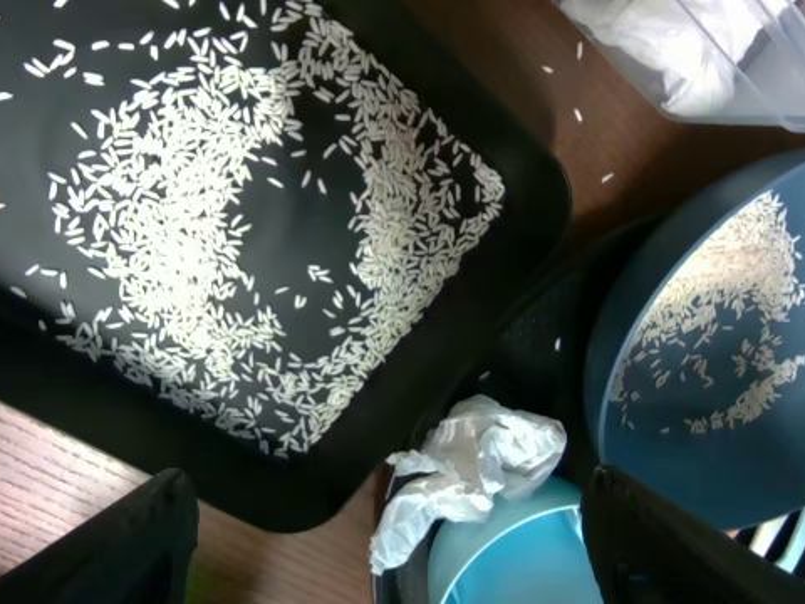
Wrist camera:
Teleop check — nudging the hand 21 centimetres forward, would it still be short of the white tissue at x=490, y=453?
no

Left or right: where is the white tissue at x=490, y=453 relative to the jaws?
right

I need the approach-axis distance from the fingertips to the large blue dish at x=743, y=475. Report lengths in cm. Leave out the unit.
15.7

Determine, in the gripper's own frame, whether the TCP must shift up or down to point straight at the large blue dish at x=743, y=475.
down

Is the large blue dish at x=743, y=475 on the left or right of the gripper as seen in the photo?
right

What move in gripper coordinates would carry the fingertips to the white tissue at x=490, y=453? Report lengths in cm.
right: 4.4, down: 9.3 and forward: 11.7

